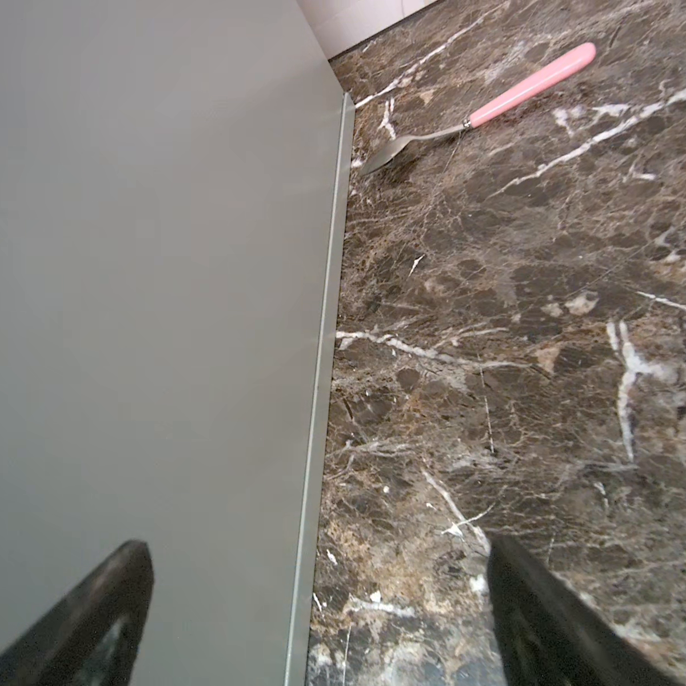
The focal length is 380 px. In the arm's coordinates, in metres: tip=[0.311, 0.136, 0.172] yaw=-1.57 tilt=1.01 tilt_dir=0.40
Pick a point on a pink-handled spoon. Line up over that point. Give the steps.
Pink-handled spoon: pixel (572, 63)
Where the gripper would land: (463, 540)
Gap right in the picture ≈ 0.120 m
Gap up in the picture ≈ 0.277 m
Picture right, in the arm's axes = (cos(yaw), sin(yaw)) = (cos(-1.57), sin(-1.57)) = (0.001, -1.000)
Picture up, in the arm's axes = (-sin(yaw), cos(yaw)) = (1.000, 0.001)
Move = gap right * picture right + gap up * picture up = 0.120 * (0.001, -1.000) + 0.277 * (1.000, 0.001) = (0.277, -0.120) m
New position = tip + move = (0.311, 0.136) + (0.277, -0.120) = (0.588, 0.016) m
Distance to move = sqrt(0.277^2 + (-0.120)^2) = 0.302 m
Lined up to begin with (within 0.02 m)? 0.302 >= 0.02, so no
